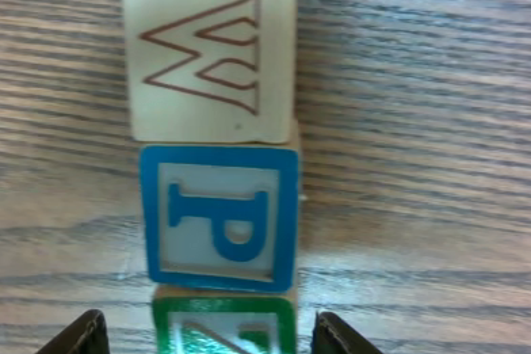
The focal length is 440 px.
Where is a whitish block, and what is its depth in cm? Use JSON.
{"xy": [209, 8], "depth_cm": 7.3}
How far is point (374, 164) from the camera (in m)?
0.106
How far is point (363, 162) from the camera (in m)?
0.106
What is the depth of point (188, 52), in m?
0.075
